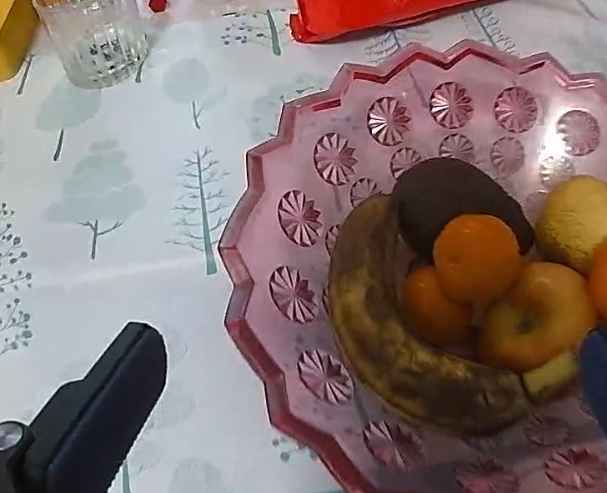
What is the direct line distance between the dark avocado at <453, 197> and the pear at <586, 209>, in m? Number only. 0.07
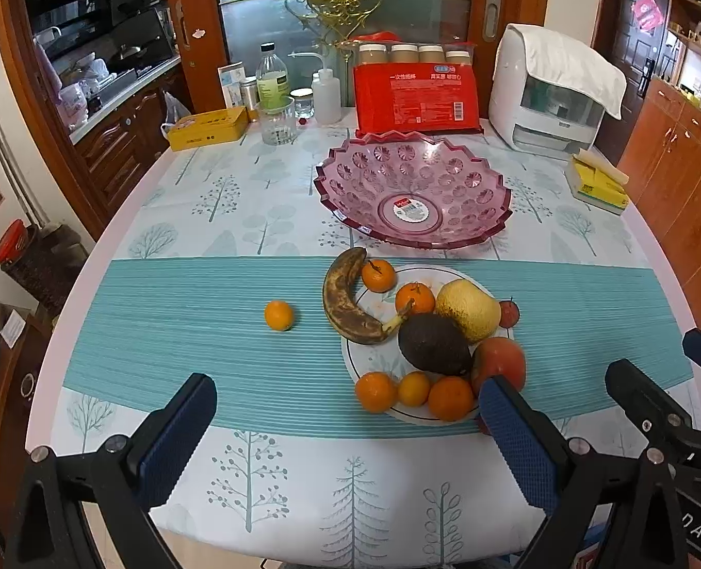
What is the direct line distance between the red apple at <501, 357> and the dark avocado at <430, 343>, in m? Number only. 0.07
